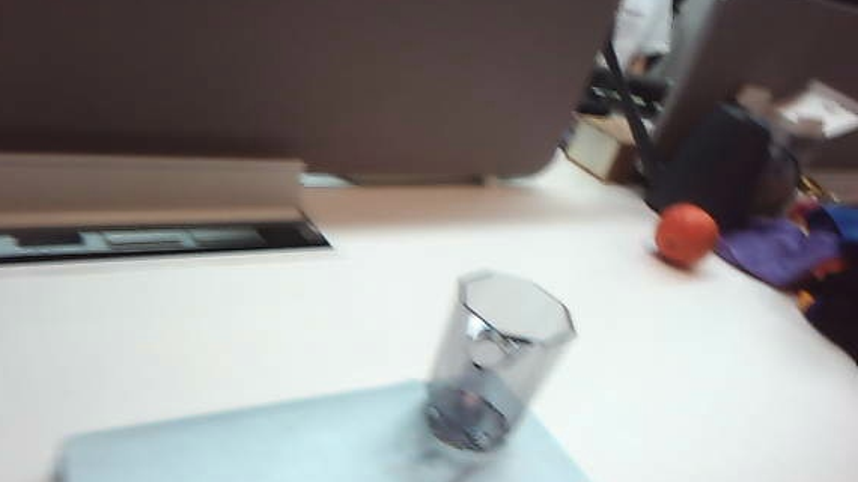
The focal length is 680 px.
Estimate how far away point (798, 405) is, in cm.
67.4
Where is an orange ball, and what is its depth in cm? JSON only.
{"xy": [685, 238], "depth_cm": 86.6}
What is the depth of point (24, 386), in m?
0.453
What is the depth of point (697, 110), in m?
1.055
